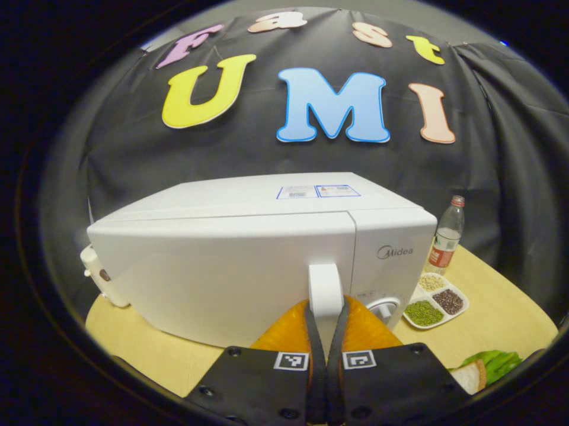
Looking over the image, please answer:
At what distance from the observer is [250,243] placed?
13.1cm

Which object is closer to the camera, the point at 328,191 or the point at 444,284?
the point at 328,191

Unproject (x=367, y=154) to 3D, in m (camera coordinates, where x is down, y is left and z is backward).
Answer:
(-0.210, -0.248, -0.516)

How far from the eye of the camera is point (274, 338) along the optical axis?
83mm

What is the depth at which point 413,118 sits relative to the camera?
17.84 inches

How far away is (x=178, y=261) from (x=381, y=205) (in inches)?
7.35

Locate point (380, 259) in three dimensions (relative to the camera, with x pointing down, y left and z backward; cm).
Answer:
(4.2, -7.4, -13.1)

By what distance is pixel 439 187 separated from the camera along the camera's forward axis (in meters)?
0.510

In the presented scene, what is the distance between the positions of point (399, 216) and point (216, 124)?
575 millimetres

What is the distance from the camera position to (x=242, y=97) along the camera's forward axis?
1.568ft

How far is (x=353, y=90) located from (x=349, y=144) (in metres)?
0.216

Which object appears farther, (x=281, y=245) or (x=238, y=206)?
(x=238, y=206)

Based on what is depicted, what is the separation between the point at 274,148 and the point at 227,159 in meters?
0.147

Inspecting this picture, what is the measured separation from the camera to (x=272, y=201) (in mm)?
181

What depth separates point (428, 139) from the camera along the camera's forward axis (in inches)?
18.47

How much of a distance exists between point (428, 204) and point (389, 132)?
32.9 cm

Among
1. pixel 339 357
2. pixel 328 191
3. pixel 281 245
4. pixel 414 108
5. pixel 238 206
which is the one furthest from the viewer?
pixel 414 108

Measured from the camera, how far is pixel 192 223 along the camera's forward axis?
14.3 centimetres

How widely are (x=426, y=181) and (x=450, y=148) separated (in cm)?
19.8

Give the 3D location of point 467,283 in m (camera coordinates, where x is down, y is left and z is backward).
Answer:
(0.214, -0.456, -0.280)

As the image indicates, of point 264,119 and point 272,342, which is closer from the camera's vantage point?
point 272,342

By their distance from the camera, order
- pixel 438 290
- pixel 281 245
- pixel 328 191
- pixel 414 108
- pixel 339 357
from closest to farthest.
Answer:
pixel 339 357
pixel 281 245
pixel 328 191
pixel 438 290
pixel 414 108

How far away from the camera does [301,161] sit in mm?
538
